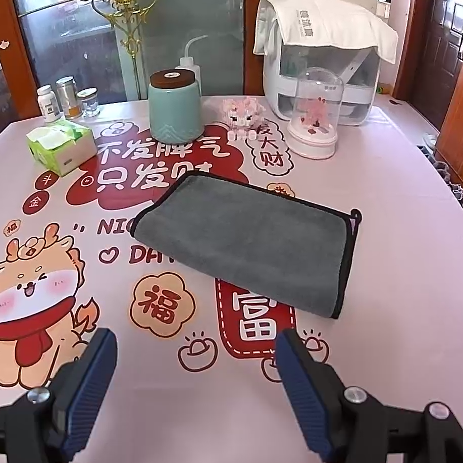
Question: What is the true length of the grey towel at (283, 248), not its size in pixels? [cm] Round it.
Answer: close to 30 centimetres

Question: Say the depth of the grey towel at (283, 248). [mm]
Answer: 411 millimetres, roughly.

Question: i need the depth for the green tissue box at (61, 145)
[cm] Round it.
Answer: About 53 centimetres.

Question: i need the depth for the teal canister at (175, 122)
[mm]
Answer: Maybe 556 millimetres.

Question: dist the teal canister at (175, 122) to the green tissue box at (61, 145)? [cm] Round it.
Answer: I'd say 23 centimetres.

